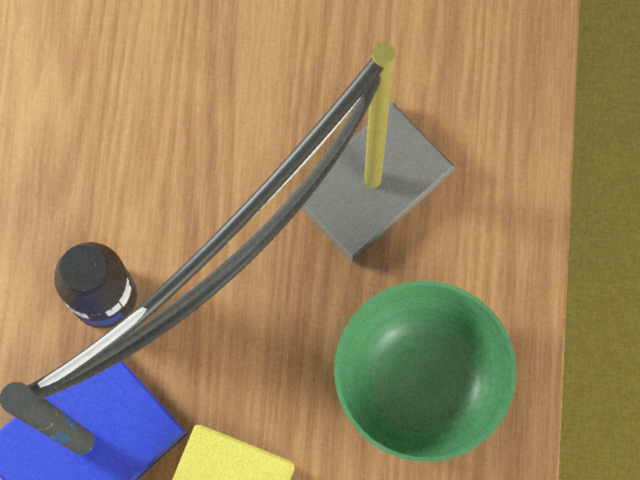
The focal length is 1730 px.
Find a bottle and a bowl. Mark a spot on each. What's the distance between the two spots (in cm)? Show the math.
Bottle: pixel (95, 284), depth ≈ 110.1 cm
Bowl: pixel (425, 371), depth ≈ 118.4 cm
Offset in the image plane ≈ 22.4 cm
Depth offset = 118.4 − 110.1 = 8.3 cm
Distance = √(offset in the image plane² + depth offset²) = √(22.4² + 8.3²) = 23.9 cm
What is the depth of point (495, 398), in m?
1.158
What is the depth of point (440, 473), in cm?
117.3
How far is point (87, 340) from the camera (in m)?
1.195
